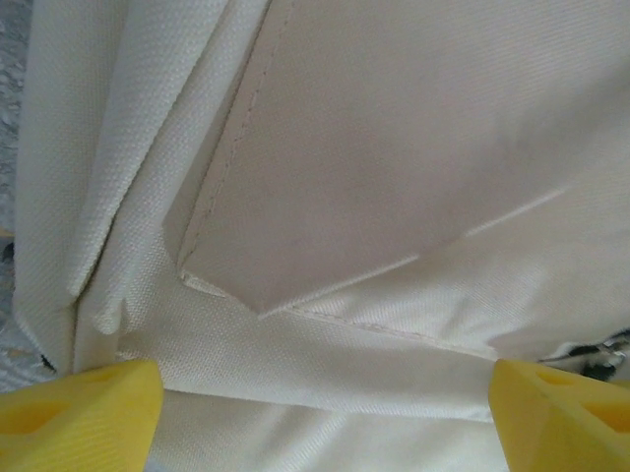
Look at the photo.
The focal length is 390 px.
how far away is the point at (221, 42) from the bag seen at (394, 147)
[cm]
4.9 centimeters
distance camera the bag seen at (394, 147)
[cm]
10.2 centimeters
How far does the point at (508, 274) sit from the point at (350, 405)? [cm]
6.2 centimeters
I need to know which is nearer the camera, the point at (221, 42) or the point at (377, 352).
the point at (221, 42)
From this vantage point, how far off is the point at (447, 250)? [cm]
11.3 centimeters
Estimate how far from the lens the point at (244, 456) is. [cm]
11.4 centimeters
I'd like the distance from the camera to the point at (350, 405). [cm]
11.5 centimeters
